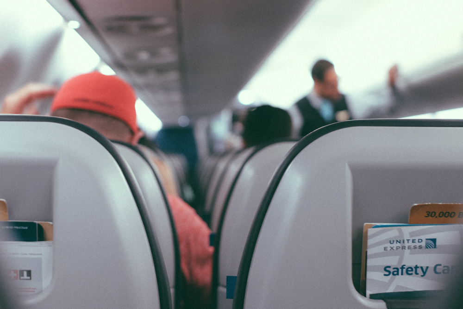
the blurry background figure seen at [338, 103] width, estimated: 0.4 metres
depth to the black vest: 3.2 metres
